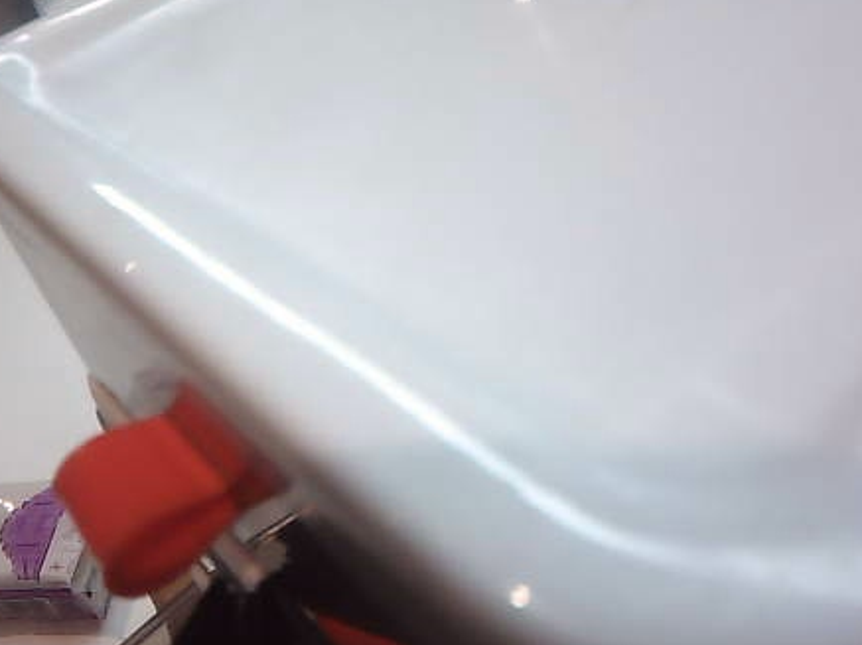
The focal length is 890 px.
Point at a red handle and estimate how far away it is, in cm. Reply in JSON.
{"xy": [148, 490], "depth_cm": 8.6}
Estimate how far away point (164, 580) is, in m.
0.084
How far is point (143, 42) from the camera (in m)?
0.123
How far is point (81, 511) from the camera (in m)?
0.087
